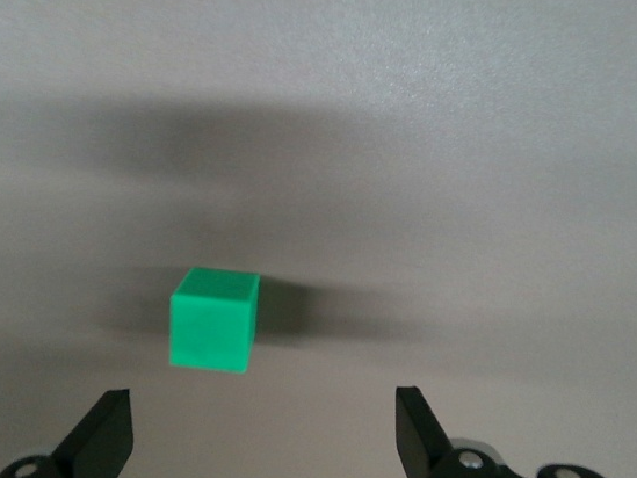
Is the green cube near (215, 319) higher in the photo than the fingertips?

Yes.

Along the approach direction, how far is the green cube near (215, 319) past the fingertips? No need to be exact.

For the fingertips to be even with the green cube near (215, 319), the arm must advance 3 cm.

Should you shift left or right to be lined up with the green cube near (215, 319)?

To bring the tool in line with the green cube near (215, 319), nudge it left.

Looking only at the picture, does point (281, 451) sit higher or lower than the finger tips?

In the picture, point (281, 451) appears lower than the finger tips.

